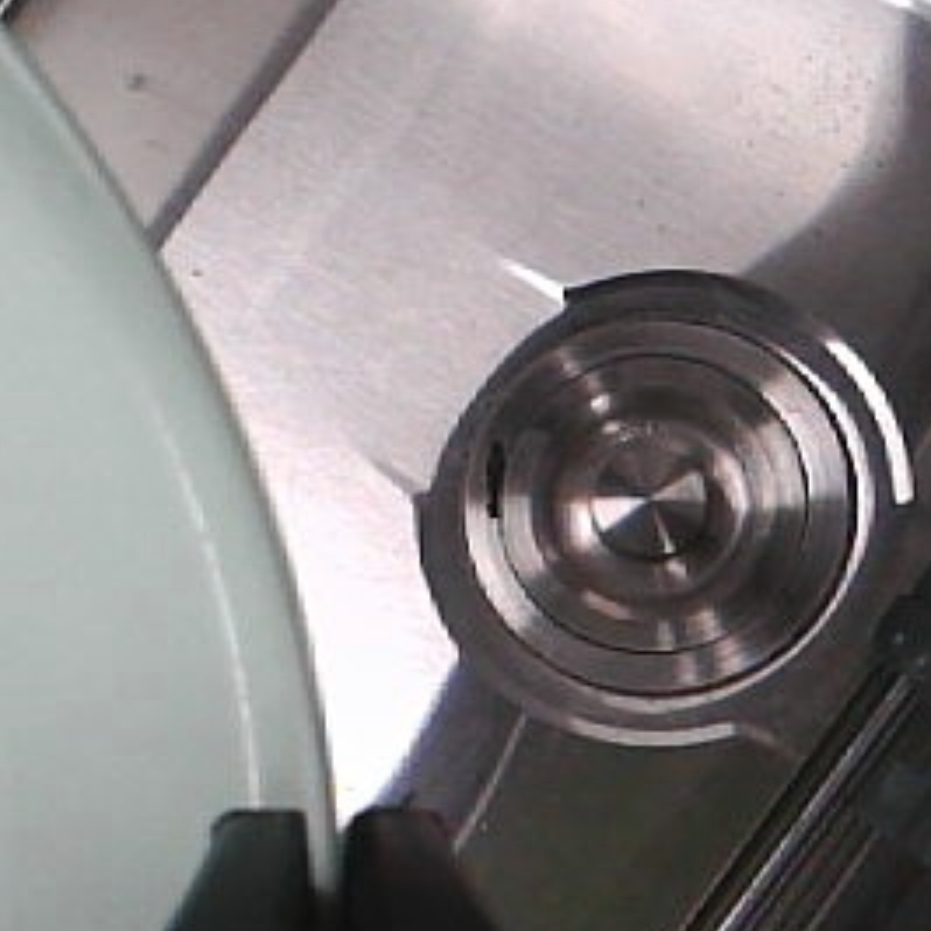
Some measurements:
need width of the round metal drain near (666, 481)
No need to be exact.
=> 12 centimeters
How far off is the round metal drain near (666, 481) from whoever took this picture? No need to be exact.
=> 50 centimeters
